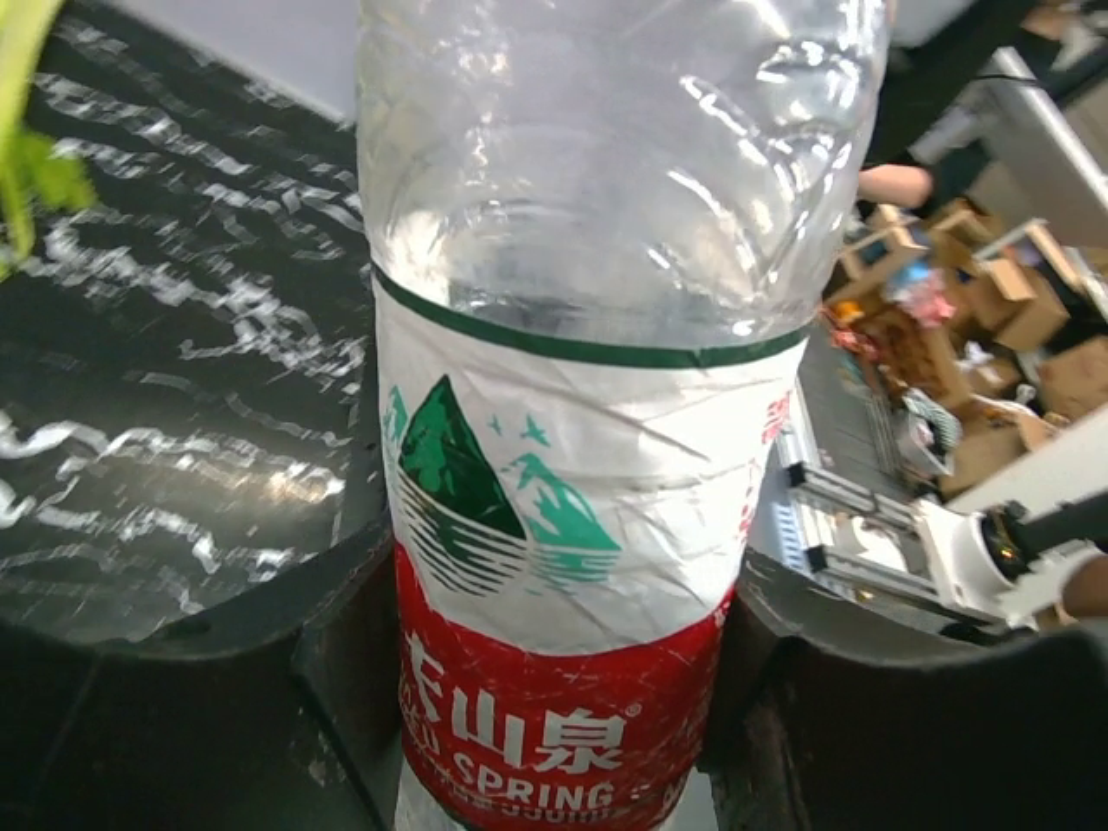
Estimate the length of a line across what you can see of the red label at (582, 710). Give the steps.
Actual size ≈ 4.4 cm
Endpoints: (403, 681), (702, 730)
Apparent size = √((702 - 403)² + (730 - 681)²) = 303 px
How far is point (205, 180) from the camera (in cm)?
53.1
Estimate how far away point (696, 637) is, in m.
0.09
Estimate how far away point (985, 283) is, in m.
3.36
